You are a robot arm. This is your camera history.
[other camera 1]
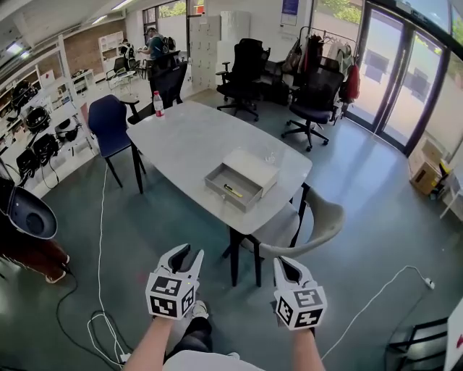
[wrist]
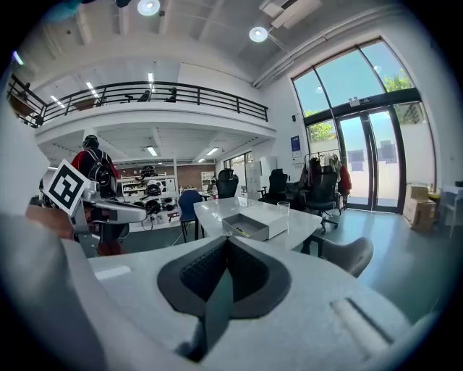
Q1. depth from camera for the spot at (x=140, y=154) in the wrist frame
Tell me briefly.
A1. It's roughly 435 centimeters from the lens.

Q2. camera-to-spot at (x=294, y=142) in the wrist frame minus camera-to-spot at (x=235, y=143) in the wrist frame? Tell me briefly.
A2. Depth difference is -196 centimeters.

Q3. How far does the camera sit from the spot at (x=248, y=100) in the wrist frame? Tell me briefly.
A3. I'd estimate 330 centimeters.

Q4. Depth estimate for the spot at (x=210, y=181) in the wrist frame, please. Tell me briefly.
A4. That's 587 centimeters.

